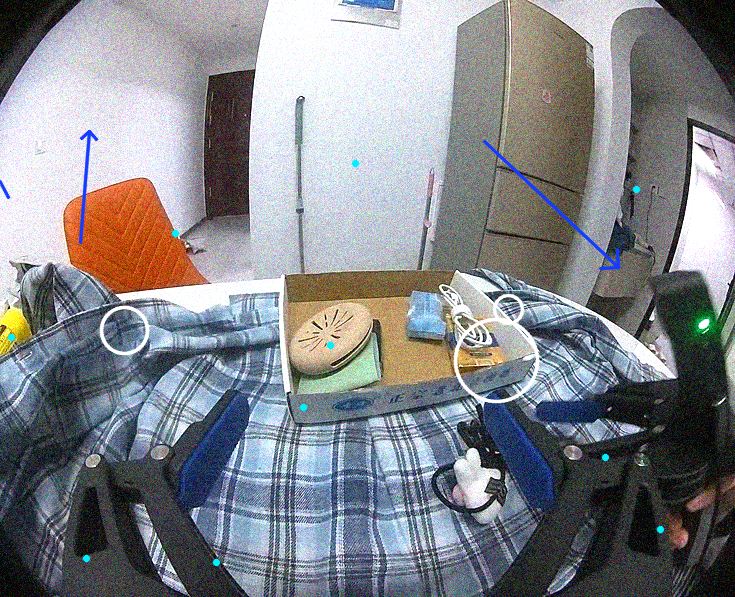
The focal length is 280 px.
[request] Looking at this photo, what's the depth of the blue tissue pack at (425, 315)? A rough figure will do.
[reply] ~310 mm
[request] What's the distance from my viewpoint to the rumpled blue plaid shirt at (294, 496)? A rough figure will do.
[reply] ~152 mm
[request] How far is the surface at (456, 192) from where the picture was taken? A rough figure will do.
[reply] ~1184 mm
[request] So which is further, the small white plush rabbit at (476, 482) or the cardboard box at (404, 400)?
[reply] The cardboard box
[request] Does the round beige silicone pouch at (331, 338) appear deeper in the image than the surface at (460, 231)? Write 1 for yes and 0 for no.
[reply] 0
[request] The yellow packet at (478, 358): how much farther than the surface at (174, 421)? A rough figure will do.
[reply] ~93 mm
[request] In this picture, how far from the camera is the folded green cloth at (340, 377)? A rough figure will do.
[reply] ~214 mm
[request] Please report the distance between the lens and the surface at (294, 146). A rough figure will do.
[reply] ~1108 mm
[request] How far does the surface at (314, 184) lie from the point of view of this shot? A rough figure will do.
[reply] ~1225 mm
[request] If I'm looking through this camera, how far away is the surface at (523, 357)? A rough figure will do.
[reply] ~264 mm
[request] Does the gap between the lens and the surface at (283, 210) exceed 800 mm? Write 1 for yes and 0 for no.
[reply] 1
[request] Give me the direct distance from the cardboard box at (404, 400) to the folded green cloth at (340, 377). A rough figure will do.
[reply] ~55 mm
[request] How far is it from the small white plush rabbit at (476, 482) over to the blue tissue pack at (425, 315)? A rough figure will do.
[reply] ~194 mm
